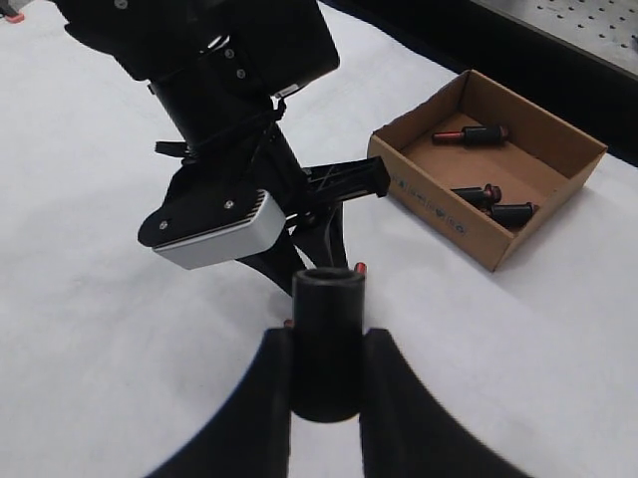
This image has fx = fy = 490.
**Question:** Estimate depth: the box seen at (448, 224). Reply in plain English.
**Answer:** From the viewpoint of this photo, the box seen at (448, 224) is 400 millimeters away.

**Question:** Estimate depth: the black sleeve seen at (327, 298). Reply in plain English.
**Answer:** From the viewpoint of this photo, the black sleeve seen at (327, 298) is 108 millimeters away.

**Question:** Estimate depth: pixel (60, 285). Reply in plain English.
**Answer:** From the viewpoint of this photo, pixel (60, 285) is 379 millimeters away.

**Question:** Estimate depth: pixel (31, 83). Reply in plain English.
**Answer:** From the viewpoint of this photo, pixel (31, 83) is 507 millimeters away.

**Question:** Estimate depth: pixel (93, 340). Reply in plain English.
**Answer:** From the viewpoint of this photo, pixel (93, 340) is 355 millimeters away.

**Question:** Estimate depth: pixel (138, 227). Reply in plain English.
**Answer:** From the viewpoint of this photo, pixel (138, 227) is 411 millimeters away.

